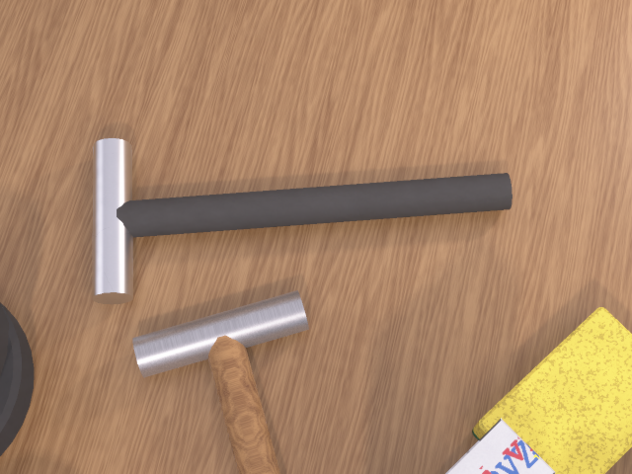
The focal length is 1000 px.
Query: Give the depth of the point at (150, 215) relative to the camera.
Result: The distance from the camera to the point at (150, 215) is 26.0 inches.
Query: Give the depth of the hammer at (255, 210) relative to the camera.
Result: The distance from the camera to the hammer at (255, 210) is 26.0 inches.
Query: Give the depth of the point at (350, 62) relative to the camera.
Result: The distance from the camera to the point at (350, 62) is 28.6 inches.
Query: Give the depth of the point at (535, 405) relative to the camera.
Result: The distance from the camera to the point at (535, 405) is 23.7 inches.
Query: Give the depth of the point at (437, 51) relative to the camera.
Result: The distance from the camera to the point at (437, 51) is 28.6 inches.
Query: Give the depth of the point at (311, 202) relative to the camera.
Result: The distance from the camera to the point at (311, 202) is 26.0 inches.
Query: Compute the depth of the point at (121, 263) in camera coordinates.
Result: The point at (121, 263) is at a depth of 25.6 inches.
